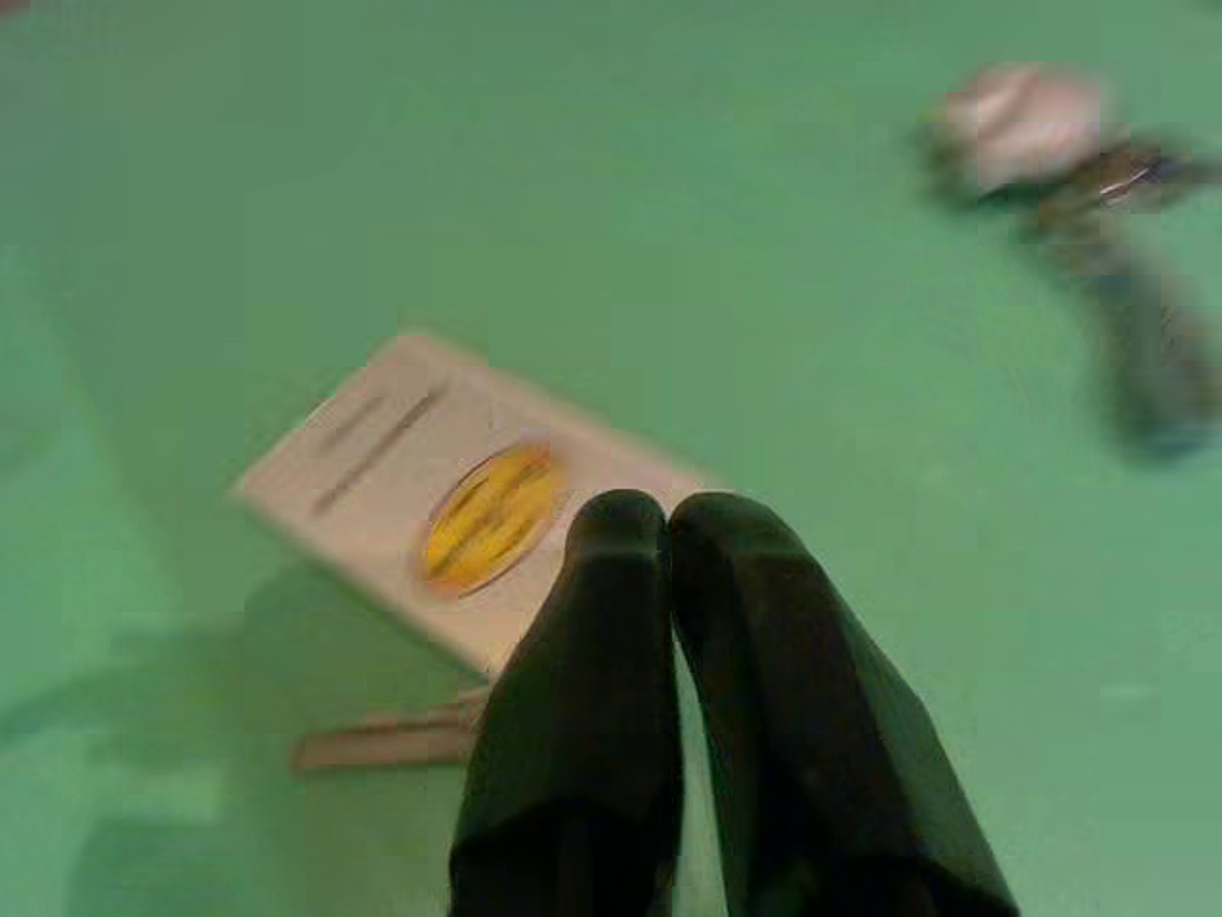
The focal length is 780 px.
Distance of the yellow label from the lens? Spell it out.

one hundred seventy millimetres

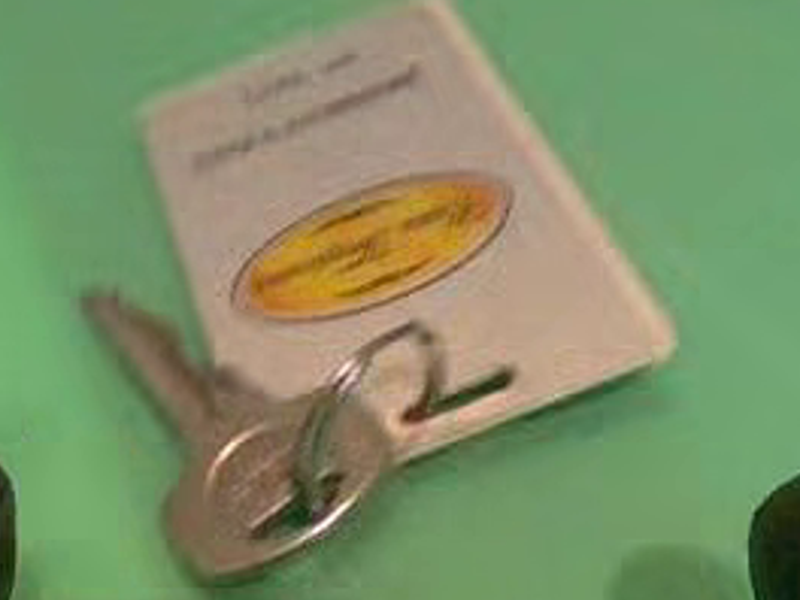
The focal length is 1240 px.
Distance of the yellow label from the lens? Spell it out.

one hundred seventy millimetres

